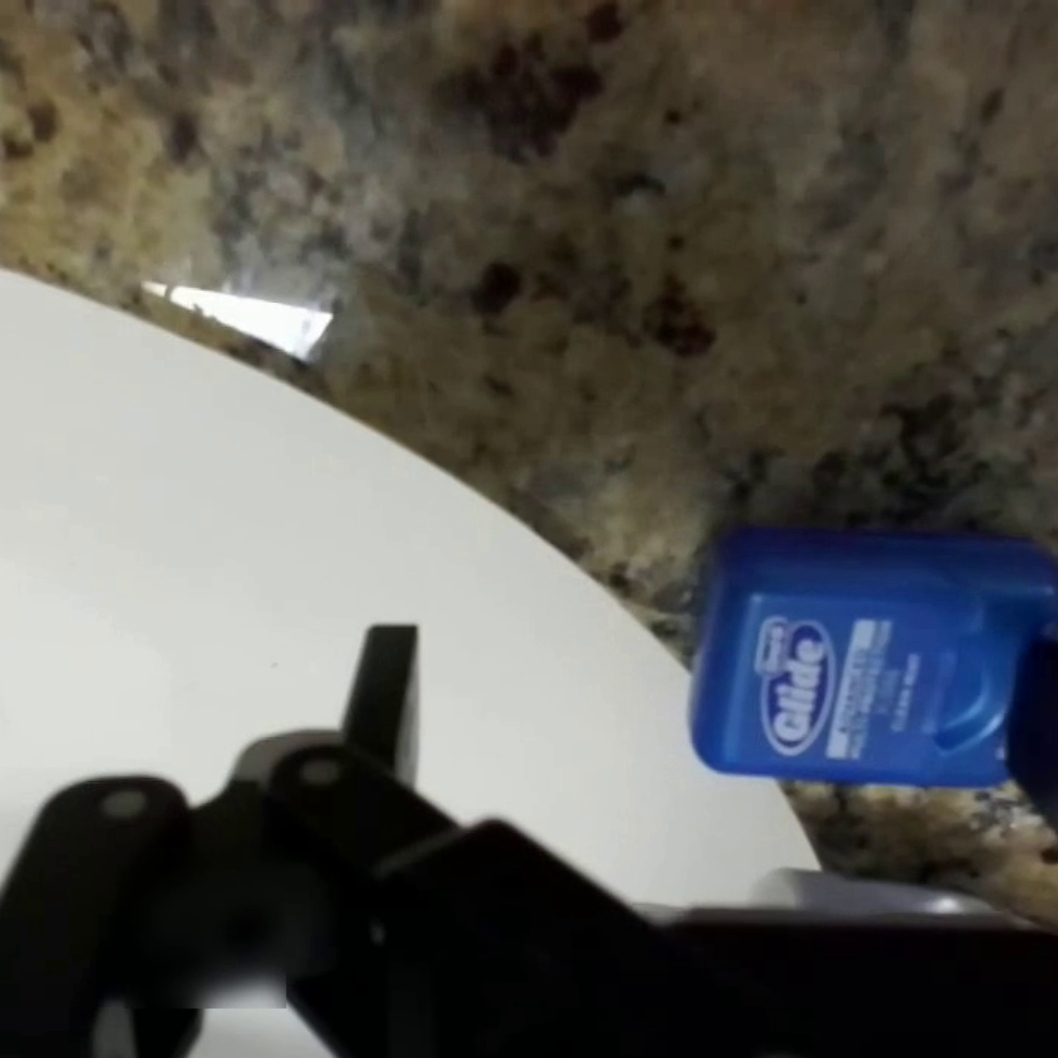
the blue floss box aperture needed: 4.6 centimetres
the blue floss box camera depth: 15.9 centimetres
